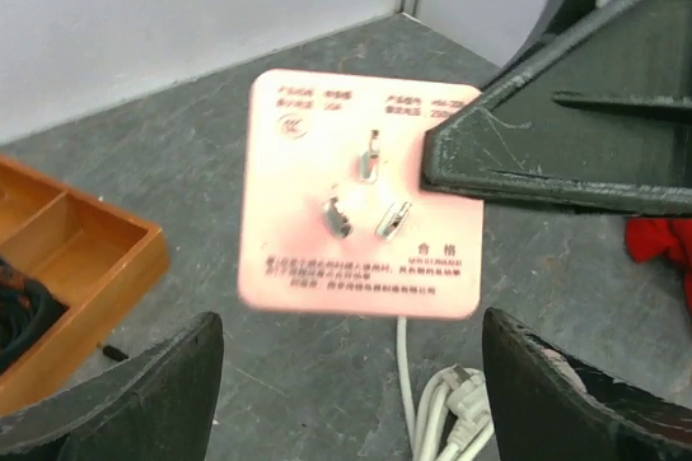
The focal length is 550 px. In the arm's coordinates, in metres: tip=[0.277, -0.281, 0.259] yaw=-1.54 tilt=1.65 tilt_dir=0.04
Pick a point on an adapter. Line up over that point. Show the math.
Adapter: at (359, 243)
Where the gripper would land: (351, 323)
Offset right in the picture ≈ -0.001 m
Offset up in the picture ≈ 0.003 m
Picture right, in the arm's axes = (cos(yaw), sin(yaw)) = (cos(-1.54), sin(-1.54)) = (0.031, -1.000)
Picture up, in the arm's axes = (-sin(yaw), cos(yaw)) = (1.000, 0.031)
Move = offset right × picture right + offset up × picture up = -0.001 × (0.031, -1.000) + 0.003 × (1.000, 0.031) = (0.003, 0.001) m
New position = tip + move = (0.277, -0.281) + (0.003, 0.001) = (0.280, -0.280) m
Distance to move = √(0.003² + 0.001²) = 0.003 m
Already lined up (within 0.02 m)? 0.003 < 0.02, so yes
